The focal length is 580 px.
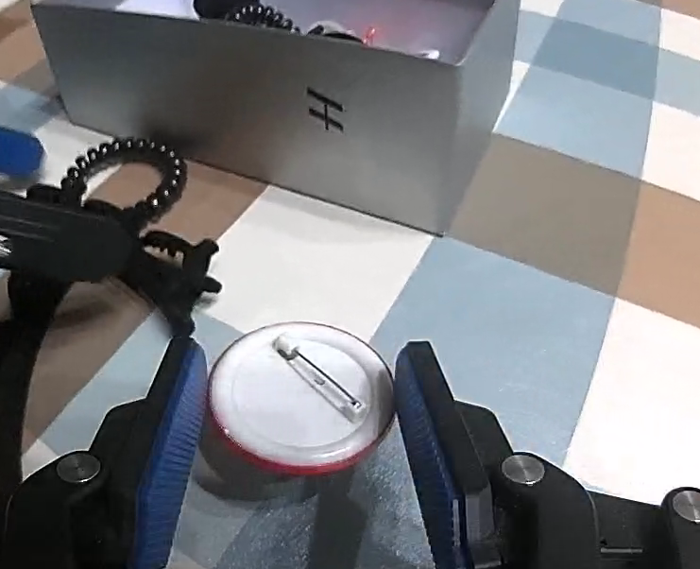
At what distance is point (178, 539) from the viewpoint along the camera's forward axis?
0.13 metres

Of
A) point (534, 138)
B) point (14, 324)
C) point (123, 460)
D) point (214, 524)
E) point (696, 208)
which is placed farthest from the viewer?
point (534, 138)

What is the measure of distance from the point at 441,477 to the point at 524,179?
0.493 feet

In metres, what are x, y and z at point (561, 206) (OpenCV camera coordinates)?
(0.076, -0.026, 0.198)

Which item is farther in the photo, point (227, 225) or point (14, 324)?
point (227, 225)

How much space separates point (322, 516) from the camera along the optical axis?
136 mm

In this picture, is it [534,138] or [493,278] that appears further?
[534,138]

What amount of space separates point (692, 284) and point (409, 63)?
0.12 m

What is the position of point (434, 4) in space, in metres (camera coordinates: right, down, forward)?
(0.037, -0.116, 0.223)

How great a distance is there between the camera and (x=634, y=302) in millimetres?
171

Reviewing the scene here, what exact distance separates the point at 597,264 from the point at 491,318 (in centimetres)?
4.4

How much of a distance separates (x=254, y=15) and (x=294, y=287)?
126 millimetres

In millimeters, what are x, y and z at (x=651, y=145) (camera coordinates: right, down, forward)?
(129, -55, 219)

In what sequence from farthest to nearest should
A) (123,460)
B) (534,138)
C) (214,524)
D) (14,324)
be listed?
(534,138) → (14,324) → (214,524) → (123,460)

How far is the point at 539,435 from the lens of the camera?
14.7 cm

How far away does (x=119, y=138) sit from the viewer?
0.764 ft

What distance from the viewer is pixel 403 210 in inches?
7.47

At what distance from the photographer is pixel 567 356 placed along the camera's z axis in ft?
0.53

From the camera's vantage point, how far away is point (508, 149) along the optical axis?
0.718 ft

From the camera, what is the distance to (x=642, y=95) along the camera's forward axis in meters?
0.24

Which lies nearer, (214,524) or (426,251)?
(214,524)

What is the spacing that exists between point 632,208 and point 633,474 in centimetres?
10.2

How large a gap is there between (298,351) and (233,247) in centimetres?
7.0
